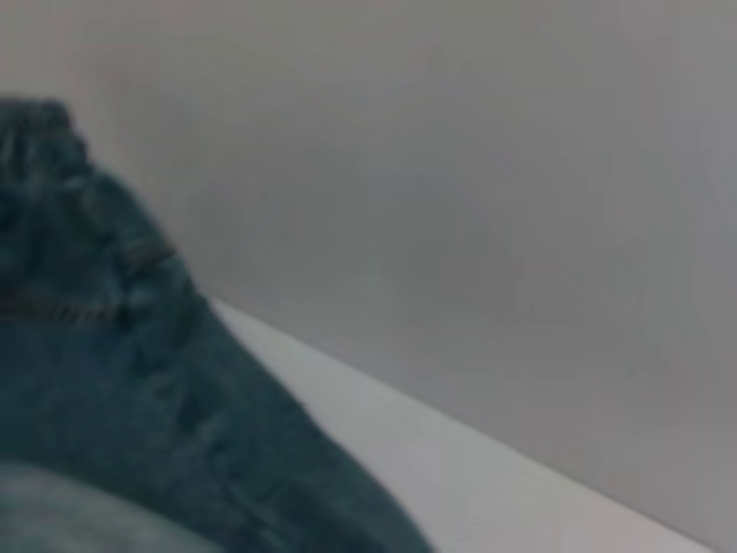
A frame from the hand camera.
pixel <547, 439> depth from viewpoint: 35.3 centimeters
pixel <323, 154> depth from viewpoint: 37.3 centimeters
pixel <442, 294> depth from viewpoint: 35.9 centimeters
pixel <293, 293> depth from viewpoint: 43.0 centimeters
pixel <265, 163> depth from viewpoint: 40.2 centimeters
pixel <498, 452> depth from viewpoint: 36.8 centimeters
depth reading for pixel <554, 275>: 31.6 centimeters
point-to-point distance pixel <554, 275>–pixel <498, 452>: 10.8 centimeters
